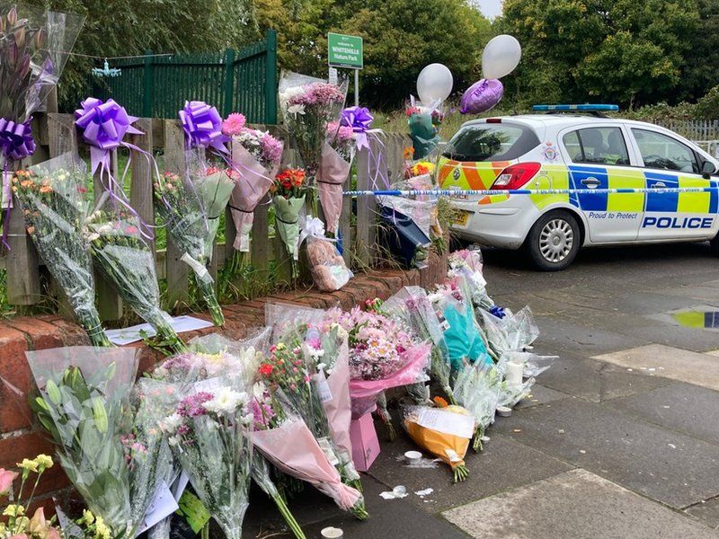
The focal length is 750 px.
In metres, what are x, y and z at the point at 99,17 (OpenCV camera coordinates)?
(-4.39, -4.25, 12.56)

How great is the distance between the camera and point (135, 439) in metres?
2.63

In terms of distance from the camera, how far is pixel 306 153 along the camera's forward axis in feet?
13.2

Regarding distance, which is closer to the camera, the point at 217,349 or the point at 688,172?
the point at 217,349

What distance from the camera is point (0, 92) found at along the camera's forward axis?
2.75 meters

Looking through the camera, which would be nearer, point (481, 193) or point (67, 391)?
point (67, 391)

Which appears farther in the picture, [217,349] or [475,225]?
[475,225]

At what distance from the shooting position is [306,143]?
399cm

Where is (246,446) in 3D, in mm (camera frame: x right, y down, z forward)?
(-415, 649, 2751)

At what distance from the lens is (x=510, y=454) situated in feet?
12.3

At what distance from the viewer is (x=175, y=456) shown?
270cm

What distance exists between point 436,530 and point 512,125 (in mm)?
6273

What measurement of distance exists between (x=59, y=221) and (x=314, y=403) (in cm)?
122

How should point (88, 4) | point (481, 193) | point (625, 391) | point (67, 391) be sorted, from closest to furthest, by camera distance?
point (67, 391) < point (625, 391) < point (481, 193) < point (88, 4)

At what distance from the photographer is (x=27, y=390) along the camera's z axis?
265 cm

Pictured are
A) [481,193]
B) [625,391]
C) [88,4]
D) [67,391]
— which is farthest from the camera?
[88,4]

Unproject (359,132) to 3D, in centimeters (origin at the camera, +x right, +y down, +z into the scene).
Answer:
(0, -80, 439)

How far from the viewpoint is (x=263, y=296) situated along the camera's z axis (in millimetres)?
3950

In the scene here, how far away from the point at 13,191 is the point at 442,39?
30.3 metres

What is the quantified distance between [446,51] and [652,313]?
85.6 feet

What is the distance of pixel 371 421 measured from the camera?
3568mm

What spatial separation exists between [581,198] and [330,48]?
3.26m

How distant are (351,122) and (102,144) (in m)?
1.73
